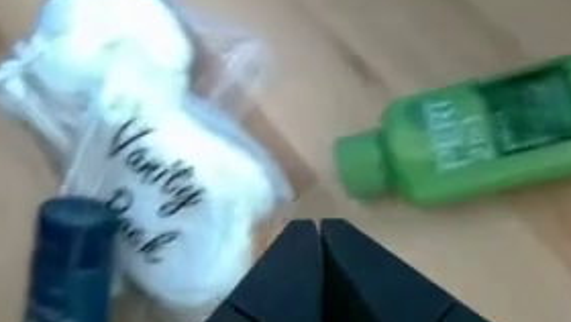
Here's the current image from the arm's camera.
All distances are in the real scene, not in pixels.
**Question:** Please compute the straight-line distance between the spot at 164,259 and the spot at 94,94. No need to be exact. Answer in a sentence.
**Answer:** In the real scene, the spot at 164,259 and the spot at 94,94 are separated by 7 cm, point to point.

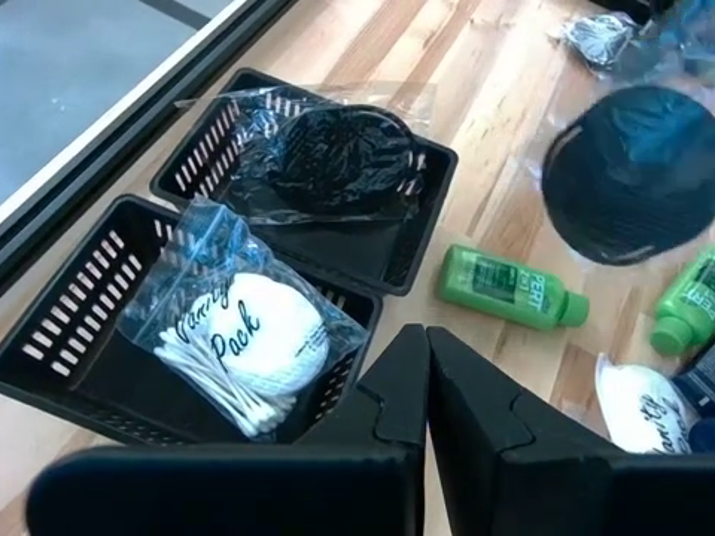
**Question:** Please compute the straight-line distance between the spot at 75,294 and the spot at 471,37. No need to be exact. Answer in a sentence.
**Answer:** In the real scene, the spot at 75,294 and the spot at 471,37 are separated by 40 cm, point to point.

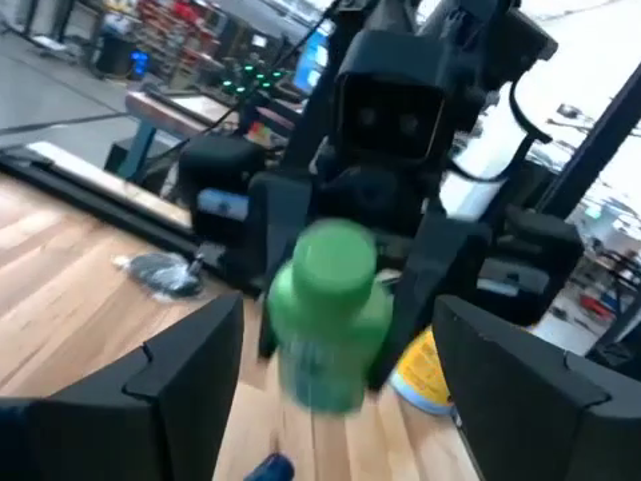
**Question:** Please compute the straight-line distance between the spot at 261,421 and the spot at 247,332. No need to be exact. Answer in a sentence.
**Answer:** In the real scene, the spot at 261,421 and the spot at 247,332 are separated by 15 cm, point to point.

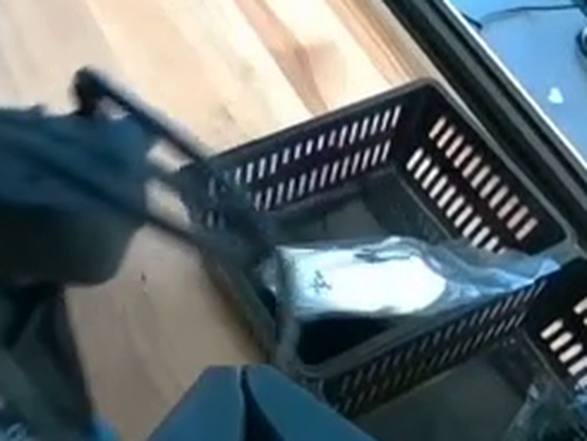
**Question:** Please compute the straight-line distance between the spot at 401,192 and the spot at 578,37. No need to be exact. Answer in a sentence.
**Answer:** In the real scene, the spot at 401,192 and the spot at 578,37 are separated by 166 cm, point to point.

